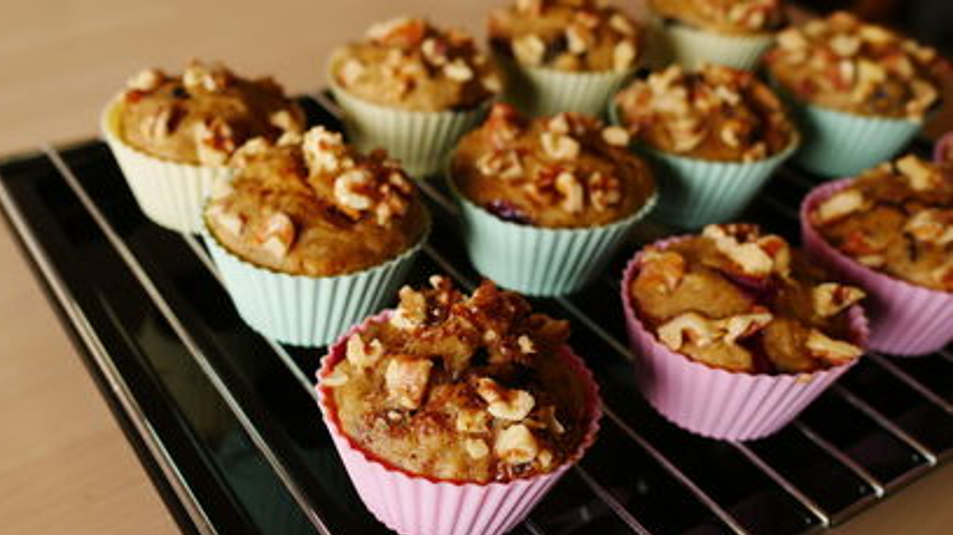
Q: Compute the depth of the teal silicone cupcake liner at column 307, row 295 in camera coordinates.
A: 413 mm
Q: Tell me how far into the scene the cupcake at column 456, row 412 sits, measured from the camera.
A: 352 mm
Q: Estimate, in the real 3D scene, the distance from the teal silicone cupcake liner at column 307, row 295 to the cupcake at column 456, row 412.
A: 80 mm
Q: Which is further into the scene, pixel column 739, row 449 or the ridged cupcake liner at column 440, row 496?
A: pixel column 739, row 449
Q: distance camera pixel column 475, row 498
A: 352 mm
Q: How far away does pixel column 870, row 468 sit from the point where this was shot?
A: 404 mm
